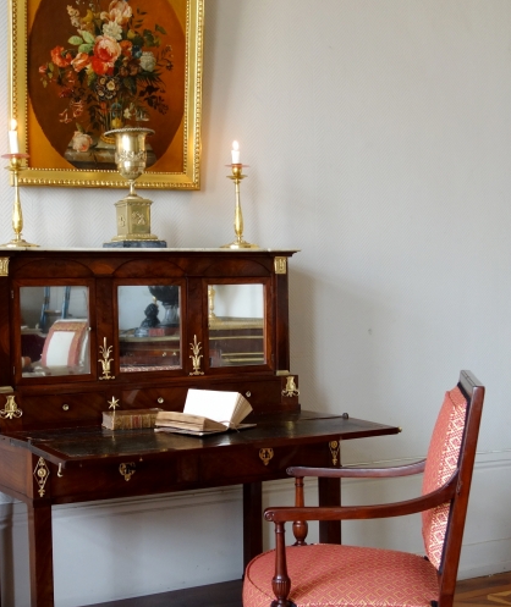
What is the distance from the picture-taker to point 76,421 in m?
3.32

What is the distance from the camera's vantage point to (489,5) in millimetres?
4783

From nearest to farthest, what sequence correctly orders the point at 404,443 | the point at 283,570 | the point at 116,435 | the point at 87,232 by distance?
the point at 283,570, the point at 116,435, the point at 87,232, the point at 404,443

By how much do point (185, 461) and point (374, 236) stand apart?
1.75m

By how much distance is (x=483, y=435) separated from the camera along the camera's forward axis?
15.7 feet

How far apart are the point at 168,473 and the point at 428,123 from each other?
91.1 inches

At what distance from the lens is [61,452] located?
2.82 meters

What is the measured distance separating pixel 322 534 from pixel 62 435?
3.58ft

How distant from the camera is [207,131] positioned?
4.06 m

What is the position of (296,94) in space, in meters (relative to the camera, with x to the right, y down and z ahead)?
(0.18, -0.90, 4.27)

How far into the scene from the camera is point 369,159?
447cm

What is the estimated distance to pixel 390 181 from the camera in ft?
14.8

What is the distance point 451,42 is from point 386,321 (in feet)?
4.45

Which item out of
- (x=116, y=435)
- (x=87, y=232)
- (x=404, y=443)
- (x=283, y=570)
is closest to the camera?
(x=283, y=570)

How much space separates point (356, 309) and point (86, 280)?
1.48 m

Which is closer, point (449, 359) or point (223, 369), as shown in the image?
point (223, 369)

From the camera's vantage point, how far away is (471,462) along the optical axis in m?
2.66

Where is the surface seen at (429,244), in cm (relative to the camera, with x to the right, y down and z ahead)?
(82, -28, 465)

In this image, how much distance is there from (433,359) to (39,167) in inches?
81.7

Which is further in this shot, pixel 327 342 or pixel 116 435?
pixel 327 342

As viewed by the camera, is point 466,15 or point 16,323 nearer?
point 16,323

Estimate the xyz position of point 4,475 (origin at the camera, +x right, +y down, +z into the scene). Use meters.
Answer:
(-0.84, 0.57, 3.20)

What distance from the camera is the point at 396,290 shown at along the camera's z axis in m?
4.55
